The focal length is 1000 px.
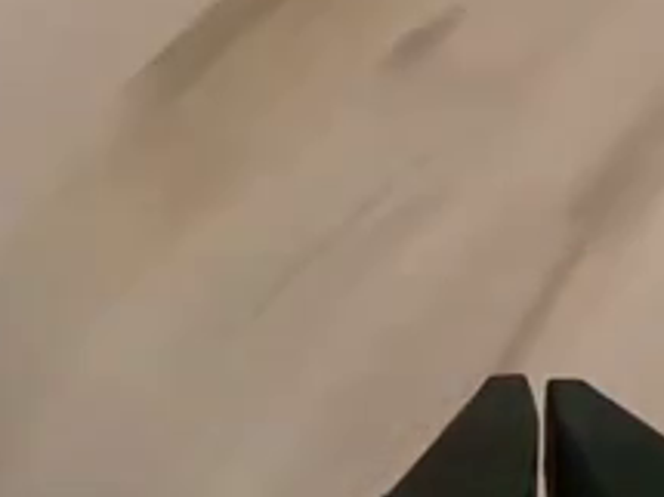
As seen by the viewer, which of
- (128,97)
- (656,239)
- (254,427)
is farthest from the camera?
(656,239)

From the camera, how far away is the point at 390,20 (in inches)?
11.05

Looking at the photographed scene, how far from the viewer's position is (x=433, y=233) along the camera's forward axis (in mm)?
258

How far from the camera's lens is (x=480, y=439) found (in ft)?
0.280

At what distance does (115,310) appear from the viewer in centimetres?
23.2

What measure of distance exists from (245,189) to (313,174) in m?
0.018

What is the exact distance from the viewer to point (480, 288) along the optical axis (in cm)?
25.6

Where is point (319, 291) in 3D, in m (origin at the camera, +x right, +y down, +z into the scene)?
(-0.002, 0.011, 0.245)

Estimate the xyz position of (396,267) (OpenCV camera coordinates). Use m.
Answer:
(0.017, 0.005, 0.253)

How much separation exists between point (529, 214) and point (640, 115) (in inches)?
2.11

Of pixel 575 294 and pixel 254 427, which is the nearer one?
pixel 254 427

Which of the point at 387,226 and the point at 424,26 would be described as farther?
the point at 424,26

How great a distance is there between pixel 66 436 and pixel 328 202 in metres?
0.083

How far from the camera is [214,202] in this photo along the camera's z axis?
0.812 ft

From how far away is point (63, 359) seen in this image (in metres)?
0.225

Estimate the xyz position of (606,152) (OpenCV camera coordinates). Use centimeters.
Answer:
(8.0, -2.8, 28.2)

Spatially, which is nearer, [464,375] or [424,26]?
[464,375]

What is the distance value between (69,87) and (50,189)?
27 mm

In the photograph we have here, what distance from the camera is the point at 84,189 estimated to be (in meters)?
0.241

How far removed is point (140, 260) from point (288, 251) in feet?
0.115

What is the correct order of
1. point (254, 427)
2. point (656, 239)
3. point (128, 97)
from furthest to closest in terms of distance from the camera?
point (656, 239)
point (128, 97)
point (254, 427)

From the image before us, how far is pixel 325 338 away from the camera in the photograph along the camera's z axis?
24.1 cm

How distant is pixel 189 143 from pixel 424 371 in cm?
8.0
